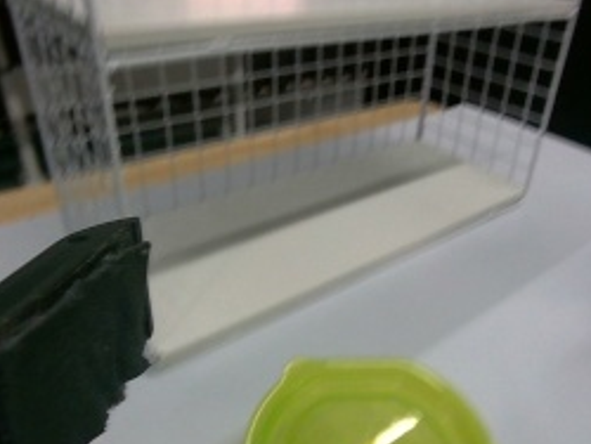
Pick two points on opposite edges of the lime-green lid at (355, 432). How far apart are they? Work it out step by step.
Actual size ≈ 9.8 cm
Edges: (251, 432), (483, 432)
Apparent size = 483 - 251 = 232 px
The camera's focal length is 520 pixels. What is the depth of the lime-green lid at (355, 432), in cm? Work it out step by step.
Distance = focal length × actual size / apparent size = 520 × 9.8 / 232 = 22.0 cm
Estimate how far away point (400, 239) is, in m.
0.43
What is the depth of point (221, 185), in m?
0.49
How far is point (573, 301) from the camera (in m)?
0.40
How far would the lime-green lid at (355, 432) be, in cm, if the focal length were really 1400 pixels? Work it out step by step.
Distance = focal length × actual size / apparent size = 1400 × 9.8 / 232 = 59.1 cm
